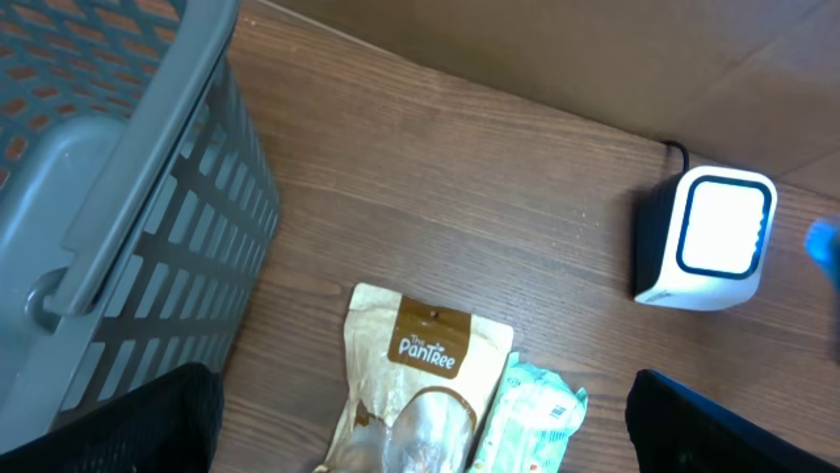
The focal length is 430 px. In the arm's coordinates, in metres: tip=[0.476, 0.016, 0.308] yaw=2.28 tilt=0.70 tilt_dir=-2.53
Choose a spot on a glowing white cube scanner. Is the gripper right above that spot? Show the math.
Glowing white cube scanner: at (715, 237)
Spot straight below the gripper: (391, 355)
Error right in the picture ~ 0.272 m
Error up in the picture ~ 0.100 m
Picture right, in the arm's axes = (cos(yaw), sin(yaw)) = (cos(2.28), sin(2.28)) = (-0.651, 0.759)
Picture up, in the arm's axes = (-sin(yaw), cos(yaw)) = (-0.759, -0.651)
Move = error right * picture right + error up * picture up = 0.272 * (-0.651, 0.759) + 0.100 * (-0.759, -0.651) = (-0.253, 0.141) m
New position = tip + move = (0.476, 0.016) + (-0.253, 0.141) = (0.223, 0.157) m
Distance to move = sqrt((-0.253)**2 + 0.141**2) = 0.290 m
Lined up (within 0.02 m)? 0.290 >= 0.02, so no
